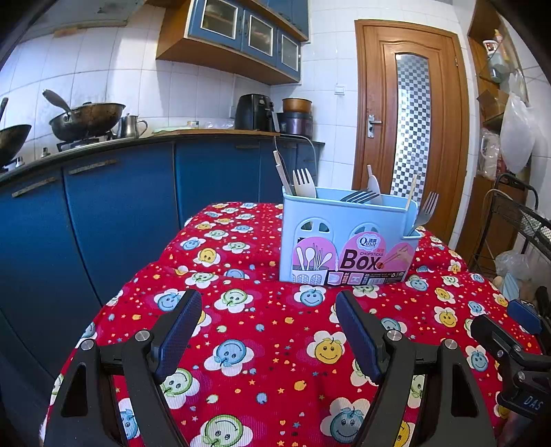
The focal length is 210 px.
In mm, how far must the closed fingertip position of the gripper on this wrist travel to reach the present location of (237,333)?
81

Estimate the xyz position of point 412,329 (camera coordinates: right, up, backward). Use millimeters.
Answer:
(149, -100, -172)

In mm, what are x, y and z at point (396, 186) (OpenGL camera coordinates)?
(918, 359, -1332)

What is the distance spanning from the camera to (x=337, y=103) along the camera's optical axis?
4.395ft

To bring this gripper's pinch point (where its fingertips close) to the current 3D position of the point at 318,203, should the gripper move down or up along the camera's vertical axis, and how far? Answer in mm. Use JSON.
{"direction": "up", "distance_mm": 69}

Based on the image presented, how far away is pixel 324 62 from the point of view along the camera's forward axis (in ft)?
4.069

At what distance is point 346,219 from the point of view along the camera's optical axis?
218 millimetres

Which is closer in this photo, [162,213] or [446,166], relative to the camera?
[162,213]

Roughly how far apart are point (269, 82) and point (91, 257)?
1746mm

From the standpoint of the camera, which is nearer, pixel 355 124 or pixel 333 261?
pixel 333 261

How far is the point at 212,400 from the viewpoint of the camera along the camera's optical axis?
0.382ft

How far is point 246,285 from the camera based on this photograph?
0.815 ft

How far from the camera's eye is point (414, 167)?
1.202 metres

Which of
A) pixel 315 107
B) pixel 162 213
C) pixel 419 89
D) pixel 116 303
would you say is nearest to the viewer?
pixel 116 303

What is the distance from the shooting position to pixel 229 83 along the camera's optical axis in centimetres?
122.4

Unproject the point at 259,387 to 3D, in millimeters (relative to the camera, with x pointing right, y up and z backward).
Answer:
(-9, -115, -131)

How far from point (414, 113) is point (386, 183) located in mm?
582

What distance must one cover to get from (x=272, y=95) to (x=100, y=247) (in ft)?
5.820

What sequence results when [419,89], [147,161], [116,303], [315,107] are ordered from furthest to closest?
[315,107]
[419,89]
[147,161]
[116,303]

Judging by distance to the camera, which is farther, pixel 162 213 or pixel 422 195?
pixel 422 195

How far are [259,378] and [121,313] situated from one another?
158 millimetres

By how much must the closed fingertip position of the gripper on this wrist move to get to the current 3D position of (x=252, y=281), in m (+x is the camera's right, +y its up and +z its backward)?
(-0.022, -0.021, -0.126)

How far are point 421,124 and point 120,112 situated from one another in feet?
5.650

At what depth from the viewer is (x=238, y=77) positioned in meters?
1.256

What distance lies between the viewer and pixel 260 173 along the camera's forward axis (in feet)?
3.383

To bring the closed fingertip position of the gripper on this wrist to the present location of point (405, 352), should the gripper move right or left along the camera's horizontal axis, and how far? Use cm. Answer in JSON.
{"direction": "right", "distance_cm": 4.9}

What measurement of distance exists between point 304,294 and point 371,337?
0.554 feet
